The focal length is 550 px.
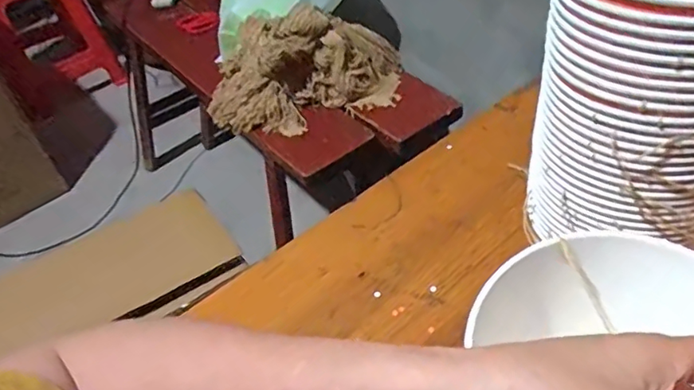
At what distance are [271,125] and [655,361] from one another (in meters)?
0.88

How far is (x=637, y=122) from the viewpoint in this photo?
347 millimetres

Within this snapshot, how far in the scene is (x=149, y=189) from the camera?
1779 millimetres

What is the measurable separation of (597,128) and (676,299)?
5.27 inches

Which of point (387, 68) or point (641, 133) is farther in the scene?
point (387, 68)

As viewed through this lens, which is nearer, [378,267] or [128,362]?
[128,362]

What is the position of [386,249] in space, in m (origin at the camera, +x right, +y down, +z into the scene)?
(0.038, 0.051, 0.518)

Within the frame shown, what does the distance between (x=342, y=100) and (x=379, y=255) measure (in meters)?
0.57

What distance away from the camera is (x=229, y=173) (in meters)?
1.88

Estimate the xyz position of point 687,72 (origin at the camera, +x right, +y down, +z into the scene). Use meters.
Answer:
(0.204, -0.073, 0.314)

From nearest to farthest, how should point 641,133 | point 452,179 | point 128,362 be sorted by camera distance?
1. point 128,362
2. point 641,133
3. point 452,179

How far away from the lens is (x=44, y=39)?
7.341 ft

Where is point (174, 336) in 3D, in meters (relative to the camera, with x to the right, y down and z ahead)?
(-0.088, 0.072, 0.290)

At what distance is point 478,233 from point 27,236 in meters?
1.54

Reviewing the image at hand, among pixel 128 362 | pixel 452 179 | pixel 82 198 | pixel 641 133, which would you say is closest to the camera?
pixel 128 362

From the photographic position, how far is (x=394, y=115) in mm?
1044

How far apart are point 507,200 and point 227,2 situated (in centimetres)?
84.0

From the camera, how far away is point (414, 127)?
1017 mm

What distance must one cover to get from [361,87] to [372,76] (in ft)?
0.11

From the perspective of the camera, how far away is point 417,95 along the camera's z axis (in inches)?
41.40

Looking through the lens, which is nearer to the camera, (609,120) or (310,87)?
(609,120)

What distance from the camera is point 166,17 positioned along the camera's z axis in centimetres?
164.7

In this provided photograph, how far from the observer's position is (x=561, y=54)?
0.38 meters
